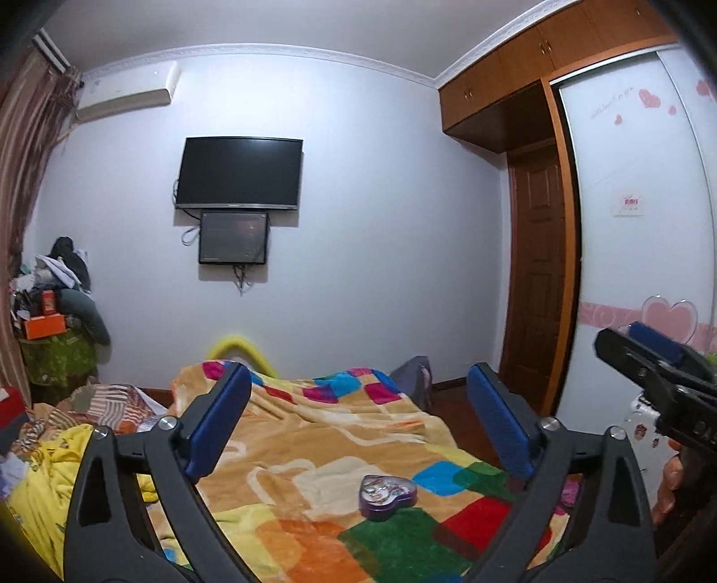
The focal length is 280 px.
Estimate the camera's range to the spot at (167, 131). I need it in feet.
3.9

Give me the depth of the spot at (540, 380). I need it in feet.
5.5

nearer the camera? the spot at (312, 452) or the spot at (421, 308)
spot at (312, 452)

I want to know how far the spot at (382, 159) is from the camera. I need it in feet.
5.5

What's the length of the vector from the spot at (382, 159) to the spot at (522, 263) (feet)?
4.4

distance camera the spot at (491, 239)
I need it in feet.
6.8

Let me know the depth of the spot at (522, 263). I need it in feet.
6.3

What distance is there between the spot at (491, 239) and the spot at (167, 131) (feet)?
8.2

